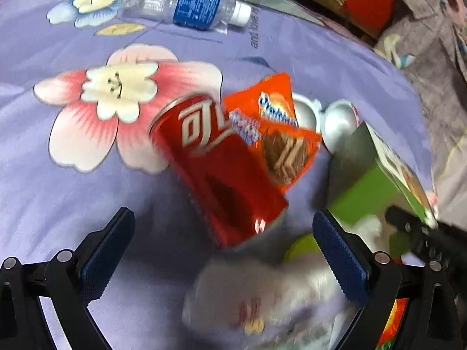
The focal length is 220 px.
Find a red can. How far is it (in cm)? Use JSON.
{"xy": [242, 203], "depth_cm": 11.8}
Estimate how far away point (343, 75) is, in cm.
29.8
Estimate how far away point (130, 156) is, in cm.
16.0
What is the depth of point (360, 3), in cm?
49.3
